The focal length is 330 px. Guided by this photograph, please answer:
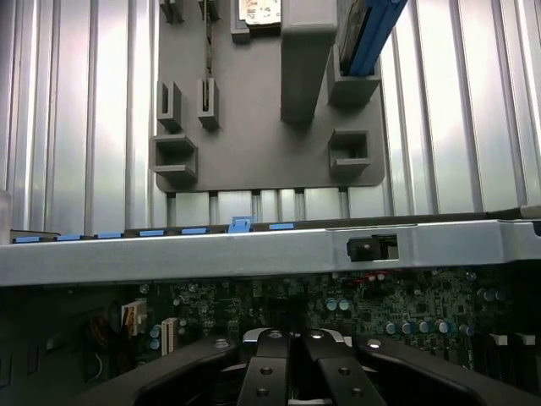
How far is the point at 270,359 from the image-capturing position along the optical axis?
0.297 ft

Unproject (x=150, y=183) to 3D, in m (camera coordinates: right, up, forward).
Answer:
(-0.111, 0.022, 0.310)

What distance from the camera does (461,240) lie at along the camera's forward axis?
128 mm

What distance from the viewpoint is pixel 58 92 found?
326 millimetres

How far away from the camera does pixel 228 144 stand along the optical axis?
1.010ft

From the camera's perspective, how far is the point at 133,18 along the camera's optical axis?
33.4cm

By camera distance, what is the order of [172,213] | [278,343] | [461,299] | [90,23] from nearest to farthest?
1. [278,343]
2. [461,299]
3. [172,213]
4. [90,23]

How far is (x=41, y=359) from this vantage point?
0.604 feet

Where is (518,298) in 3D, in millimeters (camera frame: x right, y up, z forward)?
(201, -73, 266)

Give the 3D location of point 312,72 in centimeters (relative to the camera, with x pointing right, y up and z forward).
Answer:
(2.8, 8.8, 21.5)

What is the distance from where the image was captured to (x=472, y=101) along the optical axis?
12.15 inches

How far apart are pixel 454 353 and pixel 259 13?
33.7 cm

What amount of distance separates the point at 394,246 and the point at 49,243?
0.140 m

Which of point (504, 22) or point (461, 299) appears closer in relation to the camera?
point (461, 299)

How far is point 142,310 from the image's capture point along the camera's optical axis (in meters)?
0.268

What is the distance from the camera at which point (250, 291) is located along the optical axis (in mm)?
277

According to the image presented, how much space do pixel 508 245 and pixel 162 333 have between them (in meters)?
0.239

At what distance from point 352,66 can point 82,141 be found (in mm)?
256

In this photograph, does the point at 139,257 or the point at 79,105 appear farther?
the point at 79,105

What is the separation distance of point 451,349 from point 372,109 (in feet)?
0.708

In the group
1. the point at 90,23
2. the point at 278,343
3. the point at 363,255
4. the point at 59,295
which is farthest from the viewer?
the point at 90,23

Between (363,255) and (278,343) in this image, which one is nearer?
(278,343)

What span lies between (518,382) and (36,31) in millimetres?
540
